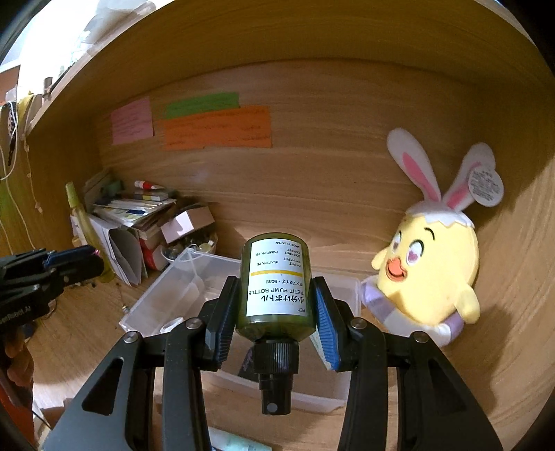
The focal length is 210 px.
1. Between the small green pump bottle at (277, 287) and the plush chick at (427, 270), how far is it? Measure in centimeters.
Straight line: 18.5 cm.
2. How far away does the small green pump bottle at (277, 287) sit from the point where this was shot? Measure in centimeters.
Maybe 9.6 cm.
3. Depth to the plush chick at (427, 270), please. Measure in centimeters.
Around 18.3 cm.
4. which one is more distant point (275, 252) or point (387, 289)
point (387, 289)
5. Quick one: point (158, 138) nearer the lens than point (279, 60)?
nope
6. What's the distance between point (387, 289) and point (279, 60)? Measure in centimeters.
approx 33.2 cm
